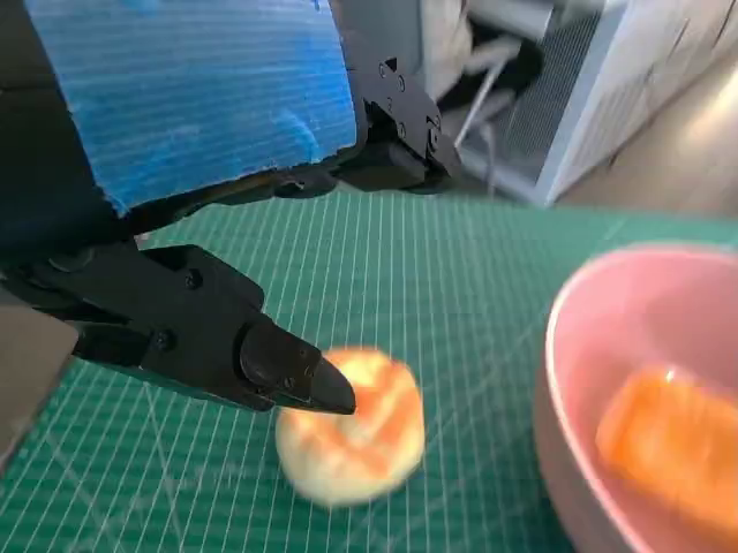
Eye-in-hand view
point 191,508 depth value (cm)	22.0
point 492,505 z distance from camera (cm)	23.1
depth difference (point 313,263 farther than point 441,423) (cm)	8.4
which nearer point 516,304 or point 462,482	point 462,482
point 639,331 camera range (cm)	25.9
